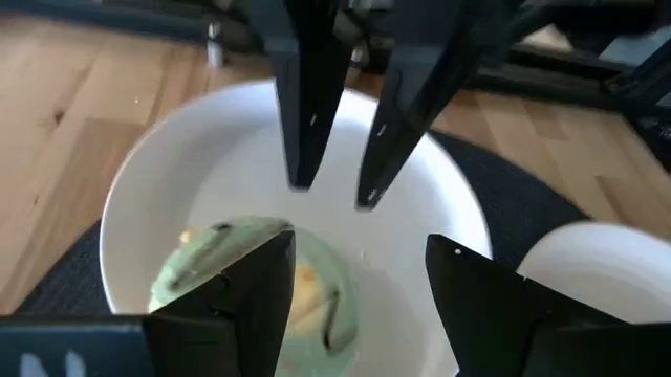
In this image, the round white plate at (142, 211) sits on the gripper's left.
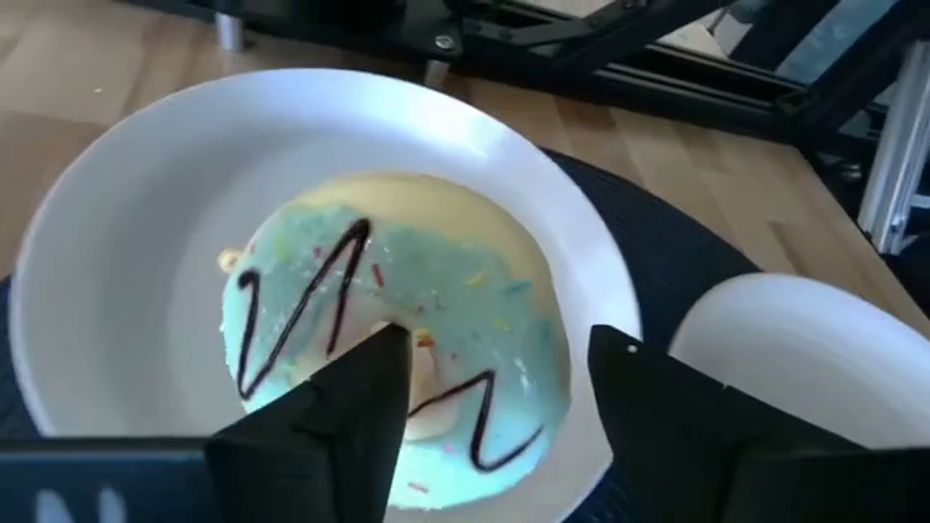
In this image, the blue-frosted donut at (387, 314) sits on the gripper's left.
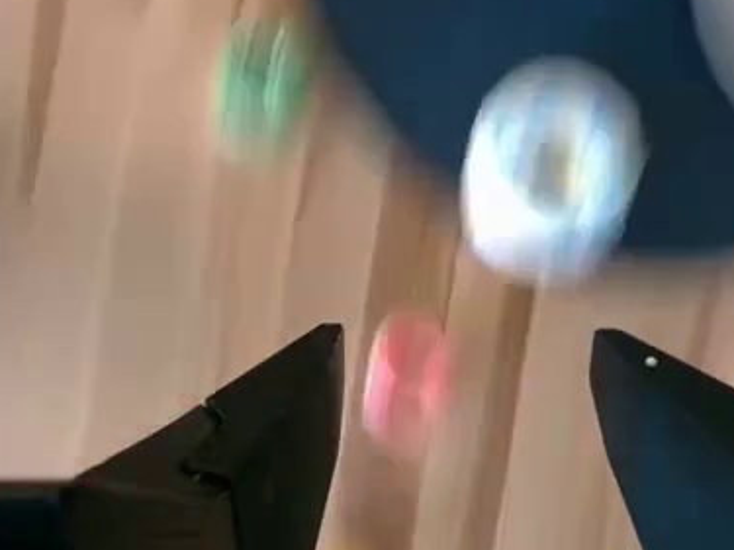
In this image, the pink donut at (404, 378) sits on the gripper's left.
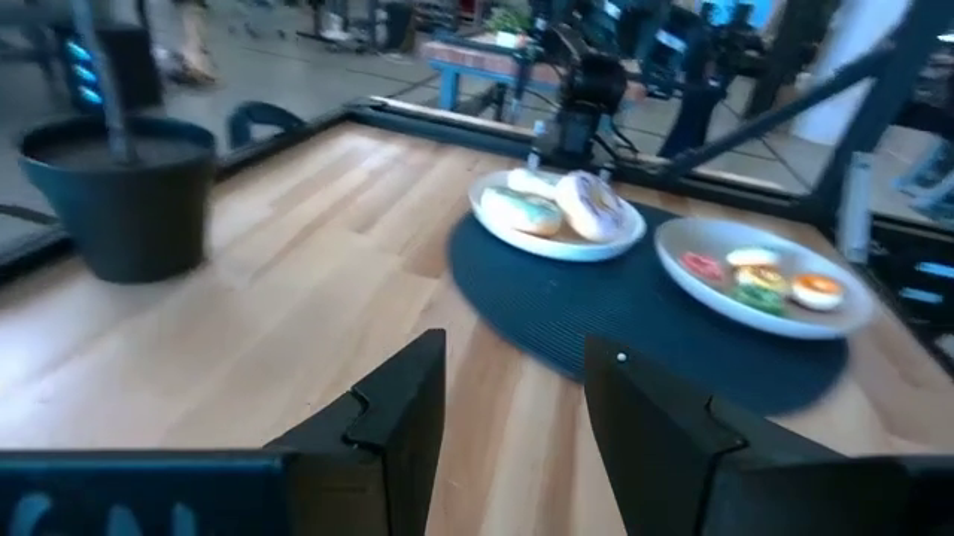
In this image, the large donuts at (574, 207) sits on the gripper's right.
